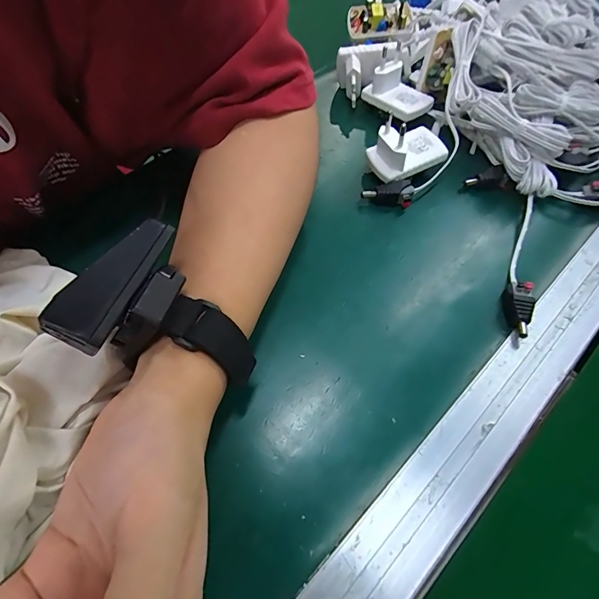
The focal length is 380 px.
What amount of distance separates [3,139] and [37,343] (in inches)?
4.14

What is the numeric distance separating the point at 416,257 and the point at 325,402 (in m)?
0.13

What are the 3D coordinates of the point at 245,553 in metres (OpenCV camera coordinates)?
(-0.027, 0.125, 0.187)

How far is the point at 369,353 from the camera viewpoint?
249 mm

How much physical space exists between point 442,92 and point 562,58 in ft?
0.31

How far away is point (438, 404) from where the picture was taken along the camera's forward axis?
0.750 ft

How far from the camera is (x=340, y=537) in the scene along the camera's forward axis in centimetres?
19.5

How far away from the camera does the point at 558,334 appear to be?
0.27 metres

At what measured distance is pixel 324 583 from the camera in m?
0.18

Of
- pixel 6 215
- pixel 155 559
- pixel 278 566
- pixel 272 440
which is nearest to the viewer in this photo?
pixel 155 559

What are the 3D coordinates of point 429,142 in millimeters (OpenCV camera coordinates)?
(107, -129, 313)

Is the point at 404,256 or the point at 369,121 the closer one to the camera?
the point at 404,256

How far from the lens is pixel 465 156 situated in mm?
346

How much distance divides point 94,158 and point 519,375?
317mm

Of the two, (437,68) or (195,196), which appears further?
(437,68)

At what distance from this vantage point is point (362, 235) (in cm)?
29.6

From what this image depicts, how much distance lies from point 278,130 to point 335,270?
0.10 meters

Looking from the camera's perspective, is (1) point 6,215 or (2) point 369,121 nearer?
(1) point 6,215

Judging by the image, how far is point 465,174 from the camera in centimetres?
32.0

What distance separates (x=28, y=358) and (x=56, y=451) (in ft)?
0.16

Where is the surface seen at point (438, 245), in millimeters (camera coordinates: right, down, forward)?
(107, -41, 293)

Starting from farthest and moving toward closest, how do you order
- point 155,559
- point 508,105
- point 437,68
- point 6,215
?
point 437,68 → point 508,105 → point 6,215 → point 155,559

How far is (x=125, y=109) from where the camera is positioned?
225mm
